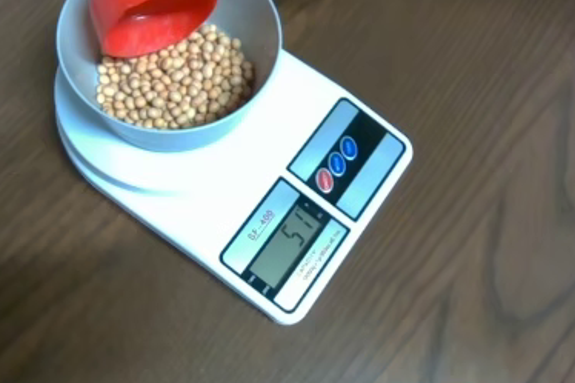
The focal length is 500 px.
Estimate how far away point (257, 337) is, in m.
0.306
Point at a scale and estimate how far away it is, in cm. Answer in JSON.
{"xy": [263, 200], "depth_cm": 30.9}
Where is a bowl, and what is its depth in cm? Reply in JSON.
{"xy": [245, 14], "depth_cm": 29.4}
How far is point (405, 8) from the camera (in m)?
0.385
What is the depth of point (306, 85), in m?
0.333
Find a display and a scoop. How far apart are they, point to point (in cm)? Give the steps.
Display: at (289, 242), depth ~ 30.7 cm
Scoop: at (149, 8), depth ~ 25.5 cm
Gap across the image ~ 14.2 cm
Depth gap = 30.7 - 25.5 = 5.2 cm
Straight-line distance = sqrt(gap across the image**2 + depth gap**2) = sqrt(14.2**2 + 5.2**2) = 15.1 cm
